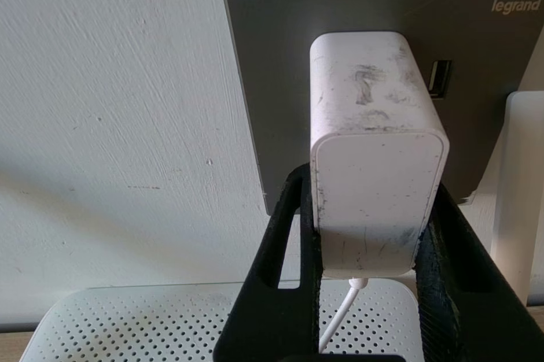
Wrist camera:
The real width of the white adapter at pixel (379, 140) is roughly 0.031 m.
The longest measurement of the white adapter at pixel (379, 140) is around 0.073 m.
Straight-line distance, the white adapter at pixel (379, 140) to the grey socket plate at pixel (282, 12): 0.050 m.
